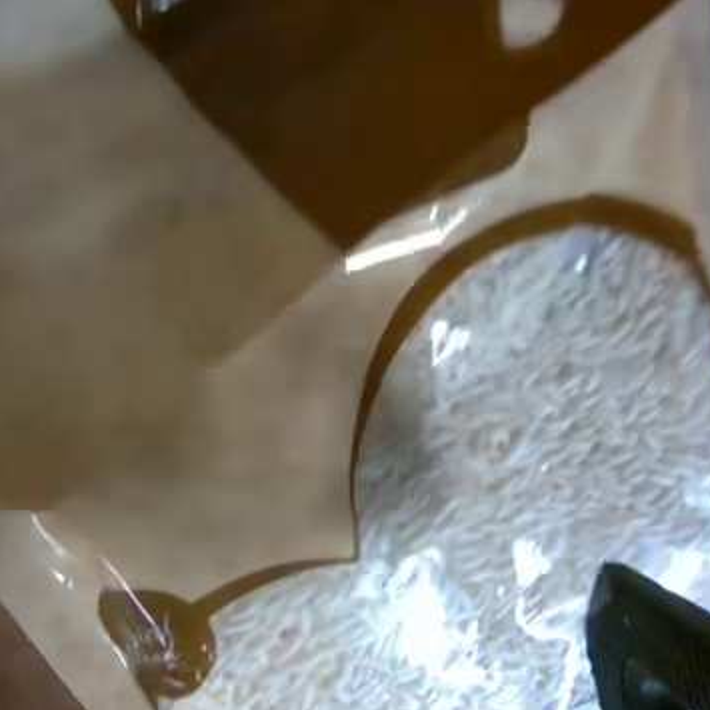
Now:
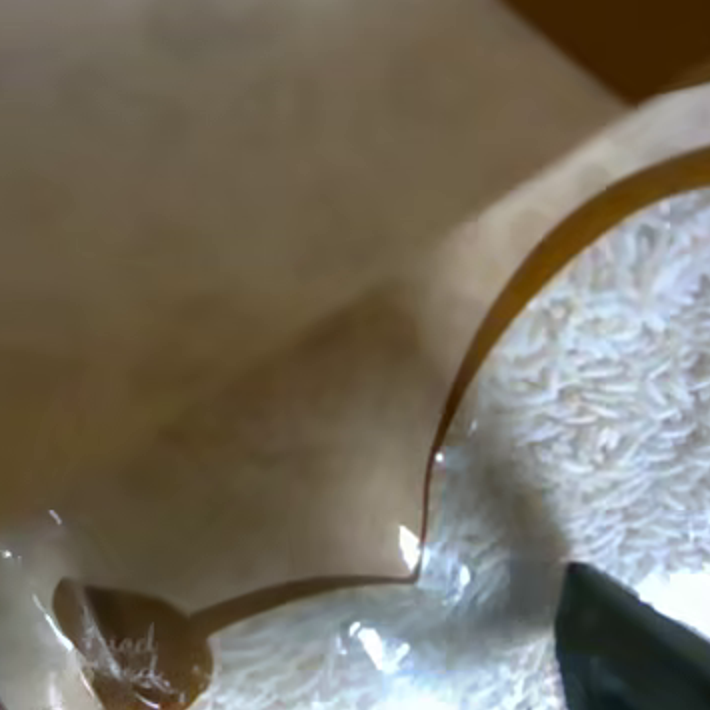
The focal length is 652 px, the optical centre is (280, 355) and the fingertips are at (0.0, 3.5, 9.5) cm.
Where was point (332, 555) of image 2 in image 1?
[289, 545]
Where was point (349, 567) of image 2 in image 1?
[304, 553]
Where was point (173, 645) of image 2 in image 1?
[183, 628]
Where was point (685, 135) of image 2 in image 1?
[488, 211]
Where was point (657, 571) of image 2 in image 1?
[563, 537]
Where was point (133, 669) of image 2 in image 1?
[158, 654]
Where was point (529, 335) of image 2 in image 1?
[410, 367]
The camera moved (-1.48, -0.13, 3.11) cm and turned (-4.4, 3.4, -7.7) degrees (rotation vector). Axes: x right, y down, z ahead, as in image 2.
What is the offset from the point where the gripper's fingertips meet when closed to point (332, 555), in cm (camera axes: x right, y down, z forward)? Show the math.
Same point in image 1: (289, 545)
Lens distortion: small
Without the rotation = (289, 545) rotated by (4.4, -3.4, 7.7) degrees = (229, 489)
Parallax in x = 229 - 332 = -103 px
Pixels from centre = 229 - 280 = -51 px
Depth = (focal length × move right - pixels from centre × move ahead) / parallax = (652 × (-1.48) - (-51) × 3.11) / (-103) = (-964.96 - (-158.61)) / (-103) = -806.35 / (-103) = 7.8 cm
Right of the camera = (x - centre x) × depth / focal length = (332 - 280) × 7.8 / 652 = 0.6 cm
Down from the camera = (y - centre y) × depth / focal length = (555 - 355) × 7.8 / 652 = 2.4 cm
Offset = (right, down, depth) - fingertips = (0.6, 2.4, 7.8) - (0.0, 3.5, 9.5) = (0.6, -1.1, -1.7) cm
Is that point where the fingertips would close? maybe
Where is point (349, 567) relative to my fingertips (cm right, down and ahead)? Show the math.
Same point in image 1: (304, 553)
Lens distortion: small
Without the rotation = (304, 553) rotated by (4.4, -3.4, 7.7) degrees = (242, 499)
Parallax in x = 242 - 349 = -107 px
Pixels from centre = 242 - 280 = -38 px
Depth = (focal length × move right - pixels from centre × move ahead) / parallax = (652 × (-1.48) - (-38) × 3.11) / (-107) = (-964.96 - (-118.18)) / (-107) = -846.78 / (-107) = 7.9 cm
Right of the camera = (x - centre x) × depth / focal length = (349 - 280) × 7.9 / 652 = 0.8 cm
Down from the camera = (y - centre y) × depth / focal length = (567 - 355) × 7.9 / 652 = 2.6 cm
Offset = (right, down, depth) - fingertips = (0.8, 2.6, 7.9) - (0.0, 3.5, 9.5) = (0.8, -0.9, -1.6) cm
Is that point where the fingertips would close? maybe
